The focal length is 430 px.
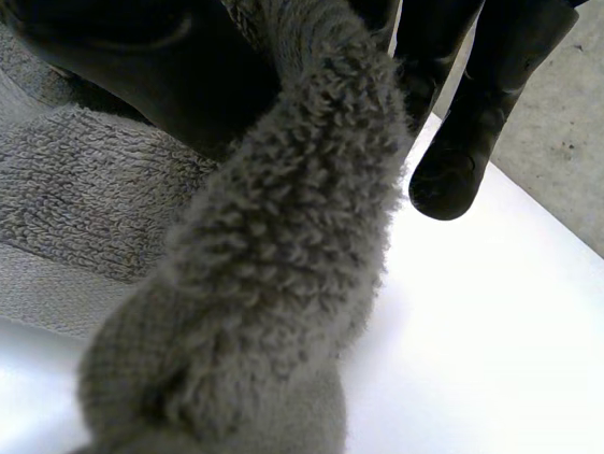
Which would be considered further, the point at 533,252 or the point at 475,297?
the point at 533,252

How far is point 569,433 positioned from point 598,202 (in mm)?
371

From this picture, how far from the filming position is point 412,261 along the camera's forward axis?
301 millimetres

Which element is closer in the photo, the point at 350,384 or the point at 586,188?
the point at 350,384

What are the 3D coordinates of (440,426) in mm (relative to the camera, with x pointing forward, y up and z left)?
(204, -97, -67)

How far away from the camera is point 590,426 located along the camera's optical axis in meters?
0.261

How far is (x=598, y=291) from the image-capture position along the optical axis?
0.433 m

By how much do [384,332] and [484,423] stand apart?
6.8 cm

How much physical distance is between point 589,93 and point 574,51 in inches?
2.12

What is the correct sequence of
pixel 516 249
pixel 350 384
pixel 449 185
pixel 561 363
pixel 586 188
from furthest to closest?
1. pixel 586 188
2. pixel 516 249
3. pixel 561 363
4. pixel 350 384
5. pixel 449 185

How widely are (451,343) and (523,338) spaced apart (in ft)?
0.262

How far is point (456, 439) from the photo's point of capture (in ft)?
0.668

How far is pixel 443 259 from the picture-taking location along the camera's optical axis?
0.324 meters

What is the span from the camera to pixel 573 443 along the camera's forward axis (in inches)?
9.54

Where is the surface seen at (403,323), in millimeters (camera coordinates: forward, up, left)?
(246, -56, -59)

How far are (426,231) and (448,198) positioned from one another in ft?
0.815

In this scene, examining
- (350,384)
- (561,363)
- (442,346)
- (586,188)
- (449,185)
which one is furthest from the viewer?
(586,188)

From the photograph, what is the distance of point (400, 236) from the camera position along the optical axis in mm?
320

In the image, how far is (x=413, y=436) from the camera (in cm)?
19.3

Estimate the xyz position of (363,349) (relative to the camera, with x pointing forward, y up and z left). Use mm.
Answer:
(217, -62, -32)

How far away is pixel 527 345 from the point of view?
292 millimetres

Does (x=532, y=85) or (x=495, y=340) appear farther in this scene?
(x=532, y=85)

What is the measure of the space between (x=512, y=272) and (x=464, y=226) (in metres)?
0.057
